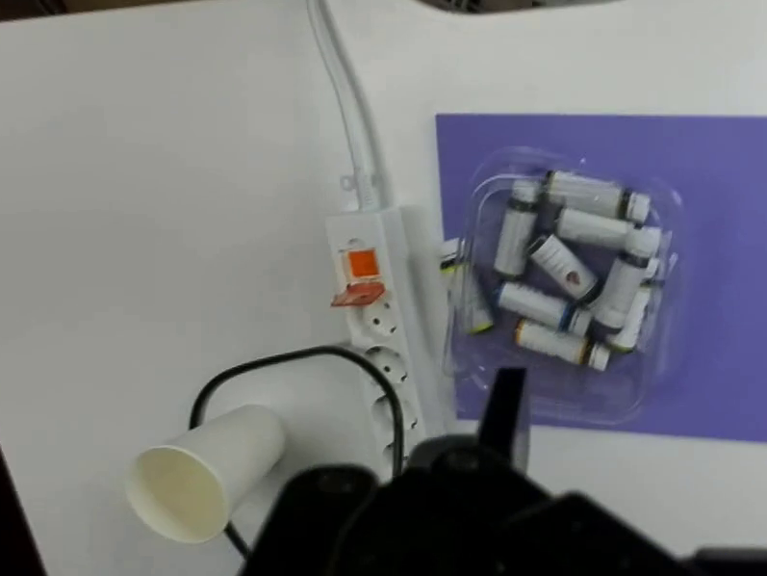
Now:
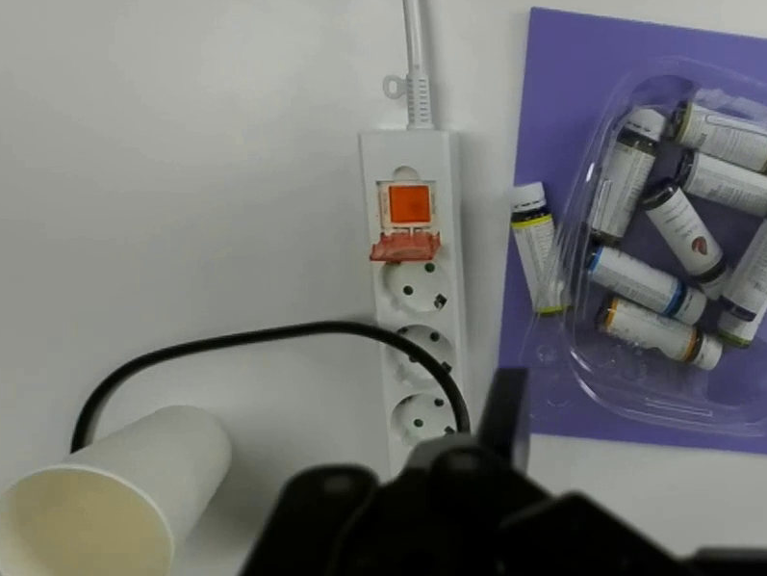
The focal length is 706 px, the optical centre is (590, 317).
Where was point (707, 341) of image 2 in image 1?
[597, 348]
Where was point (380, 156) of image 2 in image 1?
[338, 232]
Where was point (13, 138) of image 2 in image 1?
[133, 235]
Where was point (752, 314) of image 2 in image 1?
[616, 328]
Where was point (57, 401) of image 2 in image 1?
[176, 404]
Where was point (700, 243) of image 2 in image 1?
[573, 276]
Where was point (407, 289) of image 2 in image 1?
[376, 320]
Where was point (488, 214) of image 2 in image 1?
[429, 262]
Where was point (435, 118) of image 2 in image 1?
[382, 199]
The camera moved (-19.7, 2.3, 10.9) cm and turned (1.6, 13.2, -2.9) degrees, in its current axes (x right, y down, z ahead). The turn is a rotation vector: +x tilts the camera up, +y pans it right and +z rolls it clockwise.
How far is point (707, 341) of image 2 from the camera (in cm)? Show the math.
Match in image 1: (597, 348)
Lens distortion: small
Corrected for the turn = (597, 348) rotated by (-1.6, -13.2, 2.9) degrees = (430, 365)
Shift in x = 430 - 707 = -277 px
Pixels from centre = 430 - 590 = -160 px
Depth = (focal length · move right - pixels from centre · move ahead) / shift = (706 · (-19.7) - (-160) · 10.9) / (-277) = (-13908.2 - (-1744)) / (-277) = -12164.2 / (-277) = 43.9 cm
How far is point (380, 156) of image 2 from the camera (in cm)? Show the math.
Match in image 1: (338, 232)
Lens distortion: small
Corrected for the turn = (338, 232) rotated by (-1.6, -13.2, 2.9) degrees = (141, 225)
Shift in x = 141 - 380 = -239 px
Pixels from centre = 141 - 590 = -449 px
Depth = (focal length · move right - pixels from centre · move ahead) / shift = (706 · (-19.7) - (-449) · 10.9) / (-239) = (-13908.2 - (-4894.1)) / (-239) = -9014.1 / (-239) = 37.7 cm
